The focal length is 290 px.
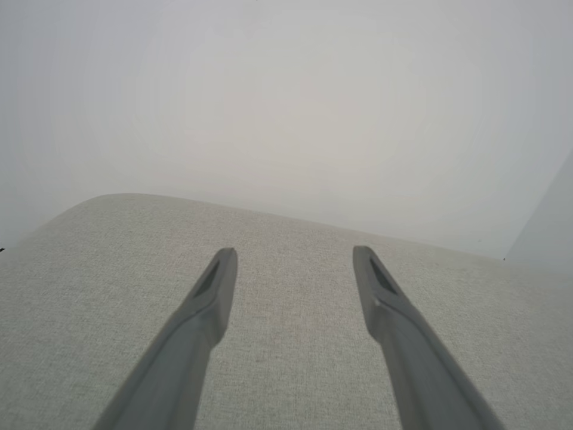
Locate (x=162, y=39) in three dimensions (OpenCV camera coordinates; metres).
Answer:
(-0.195, -0.277, 0.456)

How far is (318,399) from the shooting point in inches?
8.77

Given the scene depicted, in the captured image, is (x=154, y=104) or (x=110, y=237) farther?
(x=154, y=104)

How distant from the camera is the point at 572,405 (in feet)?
0.777

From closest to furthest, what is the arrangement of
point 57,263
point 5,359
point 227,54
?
point 5,359 → point 57,263 → point 227,54

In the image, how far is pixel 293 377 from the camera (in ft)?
0.769

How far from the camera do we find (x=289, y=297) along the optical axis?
0.300 m

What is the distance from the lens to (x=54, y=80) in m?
0.494

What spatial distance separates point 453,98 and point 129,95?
1.818 feet

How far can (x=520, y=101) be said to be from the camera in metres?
0.472

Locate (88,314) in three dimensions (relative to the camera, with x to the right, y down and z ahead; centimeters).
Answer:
(-17.5, 8.8, 26.4)

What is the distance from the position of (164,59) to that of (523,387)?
0.617m

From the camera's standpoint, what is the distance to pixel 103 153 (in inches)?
21.81

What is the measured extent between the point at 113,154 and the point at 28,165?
181 millimetres

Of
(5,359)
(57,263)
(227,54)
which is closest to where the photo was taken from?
(5,359)

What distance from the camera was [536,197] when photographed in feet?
1.822

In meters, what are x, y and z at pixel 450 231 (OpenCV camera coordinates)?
(0.345, 0.035, 0.600)

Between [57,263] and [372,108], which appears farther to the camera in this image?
[372,108]

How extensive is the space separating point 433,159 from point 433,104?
0.324ft

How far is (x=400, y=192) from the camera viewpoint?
1.850 ft

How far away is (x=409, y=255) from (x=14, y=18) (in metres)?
0.705

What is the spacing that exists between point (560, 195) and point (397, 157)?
34.7 cm

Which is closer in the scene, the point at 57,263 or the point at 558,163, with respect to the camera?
the point at 57,263
